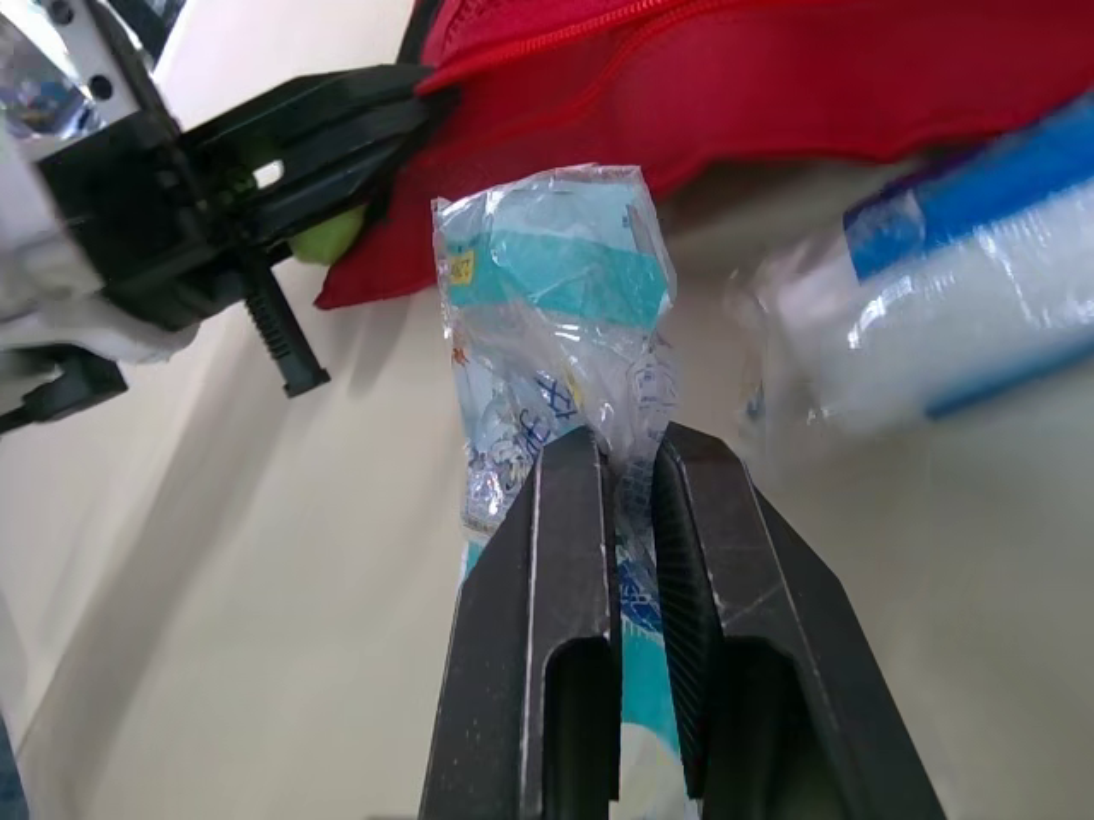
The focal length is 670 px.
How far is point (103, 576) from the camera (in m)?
0.291
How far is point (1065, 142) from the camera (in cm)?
9.3
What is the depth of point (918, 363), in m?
0.100
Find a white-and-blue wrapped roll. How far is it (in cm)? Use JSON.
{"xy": [949, 315], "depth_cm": 9.7}
